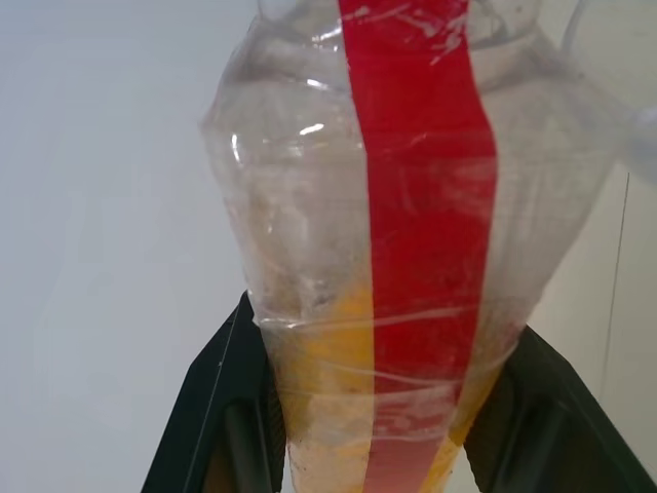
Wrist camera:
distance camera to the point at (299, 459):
8 centimetres
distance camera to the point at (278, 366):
7 centimetres
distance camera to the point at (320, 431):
7 centimetres
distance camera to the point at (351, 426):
7 centimetres
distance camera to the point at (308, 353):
6 centimetres
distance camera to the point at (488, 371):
7 centimetres
